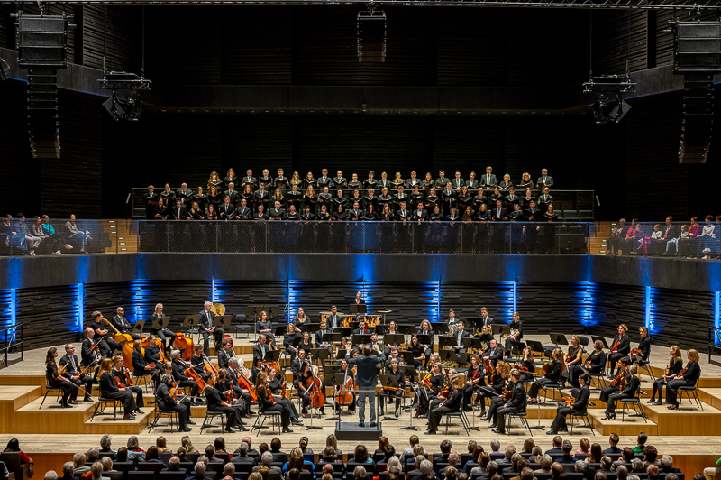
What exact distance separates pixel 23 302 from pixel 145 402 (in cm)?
596

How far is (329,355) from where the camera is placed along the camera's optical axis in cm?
1686

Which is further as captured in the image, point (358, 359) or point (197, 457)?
point (358, 359)

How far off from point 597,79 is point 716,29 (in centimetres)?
895

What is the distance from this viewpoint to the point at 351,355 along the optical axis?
16.1 m

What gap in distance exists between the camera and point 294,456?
10242mm

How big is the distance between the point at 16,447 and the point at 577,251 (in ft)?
54.5

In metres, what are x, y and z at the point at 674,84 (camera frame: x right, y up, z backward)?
(9.43, 4.67, -21.27)

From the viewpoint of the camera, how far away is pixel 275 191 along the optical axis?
73.9 ft

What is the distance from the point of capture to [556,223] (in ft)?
72.1

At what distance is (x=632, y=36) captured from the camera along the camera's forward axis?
76.7ft

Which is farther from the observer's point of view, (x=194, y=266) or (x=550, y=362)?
(x=194, y=266)

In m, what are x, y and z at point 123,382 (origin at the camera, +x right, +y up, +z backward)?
(-5.03, -3.01, -15.02)

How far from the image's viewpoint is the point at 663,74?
71.0 ft

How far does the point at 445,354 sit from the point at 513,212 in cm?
757

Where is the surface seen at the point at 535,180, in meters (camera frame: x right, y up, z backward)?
(6.77, 2.31, -27.36)

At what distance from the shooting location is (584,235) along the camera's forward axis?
22.2 metres

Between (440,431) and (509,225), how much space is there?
8955 millimetres

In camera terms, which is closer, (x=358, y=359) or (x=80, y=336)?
(x=358, y=359)

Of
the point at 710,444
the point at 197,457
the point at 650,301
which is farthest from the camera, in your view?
the point at 650,301

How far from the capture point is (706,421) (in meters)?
14.4

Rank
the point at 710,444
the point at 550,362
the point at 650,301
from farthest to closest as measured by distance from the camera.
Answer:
the point at 650,301 → the point at 550,362 → the point at 710,444

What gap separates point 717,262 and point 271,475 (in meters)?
13.6
